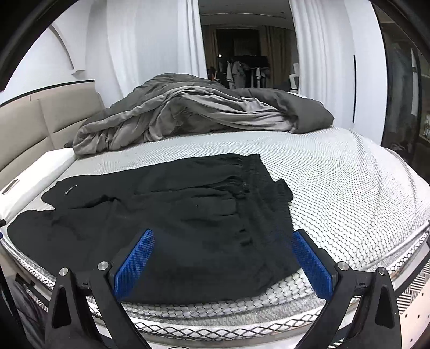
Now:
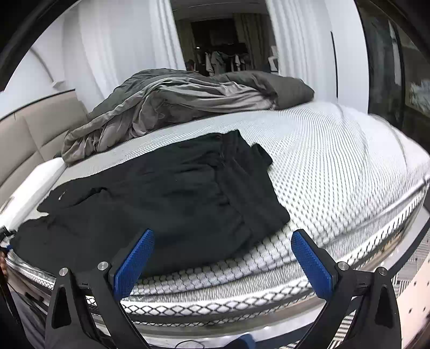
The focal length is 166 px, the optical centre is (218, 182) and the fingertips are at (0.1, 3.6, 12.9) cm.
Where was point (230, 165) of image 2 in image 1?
[252, 197]
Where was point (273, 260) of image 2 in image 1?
[284, 297]
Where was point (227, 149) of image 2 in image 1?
[249, 177]
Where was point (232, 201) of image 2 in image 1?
[254, 240]
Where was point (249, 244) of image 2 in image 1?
[267, 286]
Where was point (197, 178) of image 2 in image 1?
[218, 206]
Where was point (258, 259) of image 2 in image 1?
[271, 295]
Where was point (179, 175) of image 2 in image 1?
[200, 199]
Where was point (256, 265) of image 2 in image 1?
[268, 299]
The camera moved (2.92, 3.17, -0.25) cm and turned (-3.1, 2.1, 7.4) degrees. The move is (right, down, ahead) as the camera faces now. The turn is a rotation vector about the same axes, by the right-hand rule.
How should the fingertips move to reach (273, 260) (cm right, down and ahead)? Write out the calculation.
Same point in image 1: (284, 297)
Lens distortion: too large to triangulate
Estimated depth: about 15.1 cm
Right of the camera: about 5.6 cm
Down from the camera: about 8.1 cm
From the fingertips = (right, down, depth) - fingertips = (5.6, 8.1, 15.1) - (0.1, 3.6, 12.9) = (5.5, 4.5, 2.2) cm
Between the fingers? no
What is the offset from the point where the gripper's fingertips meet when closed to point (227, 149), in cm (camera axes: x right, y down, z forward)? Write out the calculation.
Same point in image 1: (249, 177)
Lens distortion: small
With the camera's turn undone = (249, 177) rotated by (3.1, -2.1, -7.4) degrees = (241, 165)
Disparity in y = 165 - 149 = 16 px
Pixels from centre = 165 - 182 = -17 px
Depth = (focal length * move down - pixels from centre * move ahead) / disparity = (166 * 3.17 - (-17) * (-0.25)) / 16 = (526.22 - 4.25) / 16 = 521.97 / 16 = 32.6 cm
Right of the camera: about 1.7 cm
Down from the camera: about -6.7 cm
From the fingertips = (right, down, depth) - fingertips = (1.7, -6.7, 32.6) - (0.1, 3.6, 12.9) = (1.6, -10.3, 19.7) cm
Between the fingers? no
